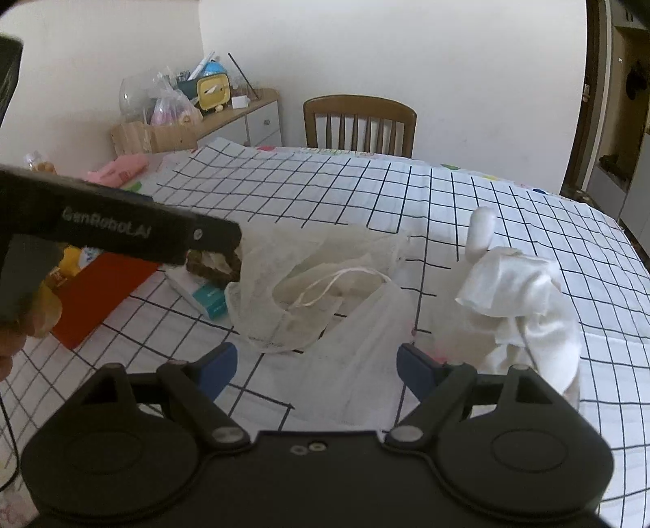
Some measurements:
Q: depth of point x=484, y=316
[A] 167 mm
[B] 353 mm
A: A
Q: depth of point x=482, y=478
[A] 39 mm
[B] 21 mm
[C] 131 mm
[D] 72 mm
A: A
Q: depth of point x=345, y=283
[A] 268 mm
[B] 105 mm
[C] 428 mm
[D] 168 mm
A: A
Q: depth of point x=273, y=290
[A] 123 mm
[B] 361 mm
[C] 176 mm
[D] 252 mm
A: D
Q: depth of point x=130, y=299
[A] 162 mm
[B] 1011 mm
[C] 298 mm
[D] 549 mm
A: C
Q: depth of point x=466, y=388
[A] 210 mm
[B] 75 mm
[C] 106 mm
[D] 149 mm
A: B
